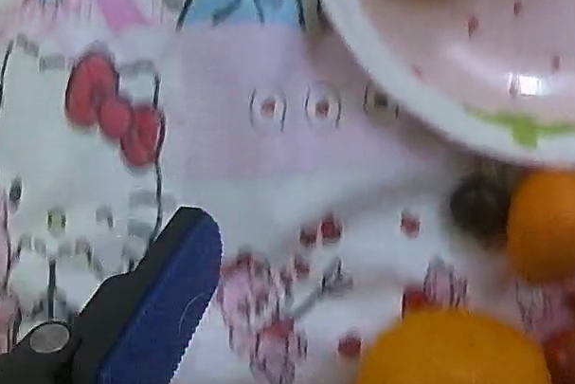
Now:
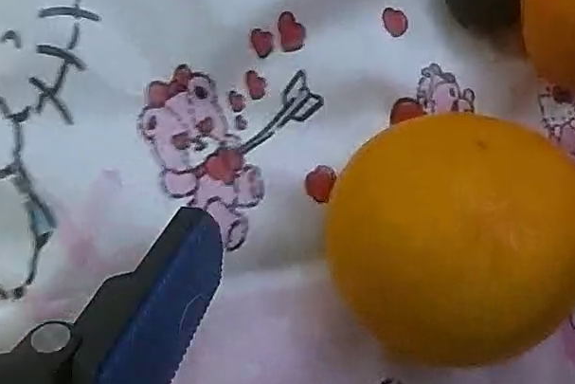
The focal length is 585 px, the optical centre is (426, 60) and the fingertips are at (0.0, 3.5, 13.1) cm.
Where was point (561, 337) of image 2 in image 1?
out of view
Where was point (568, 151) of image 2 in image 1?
[534, 327]
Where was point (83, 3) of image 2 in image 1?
[165, 190]
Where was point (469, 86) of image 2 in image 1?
[463, 277]
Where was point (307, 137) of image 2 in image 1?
[340, 311]
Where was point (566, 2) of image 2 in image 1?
[542, 225]
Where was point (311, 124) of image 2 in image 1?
[343, 301]
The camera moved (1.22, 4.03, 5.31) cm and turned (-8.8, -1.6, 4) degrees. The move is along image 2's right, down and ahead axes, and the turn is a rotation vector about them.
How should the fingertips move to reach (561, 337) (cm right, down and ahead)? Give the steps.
In image 1: out of view, so can't triangulate
Estimated depth ≈ 15.0 cm
Right of the camera ≈ 3.8 cm
Down from the camera ≈ 7.9 cm
From the fingertips = (right, down, depth) − fingertips = (3.8, 7.9, 15.0) − (0.0, 3.5, 13.1) = (3.8, 4.4, 1.9) cm
Between the fingers? no
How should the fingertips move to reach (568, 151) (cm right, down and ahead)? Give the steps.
In image 1: (534, 327)
Lens distortion: too large to triangulate
Estimated depth ≈ 16.5 cm
Right of the camera = (x − centre x) × depth / focal length = (568 − 426) × 16.5 / 585 = 4.0 cm
Down from the camera = (y − centre y) × depth / focal length = (151 − 60) × 16.5 / 585 = 2.6 cm
From the fingertips = (right, down, depth) − fingertips = (4.0, 2.6, 16.5) − (0.0, 3.5, 13.1) = (4.0, -0.9, 3.4) cm
Between the fingers? no
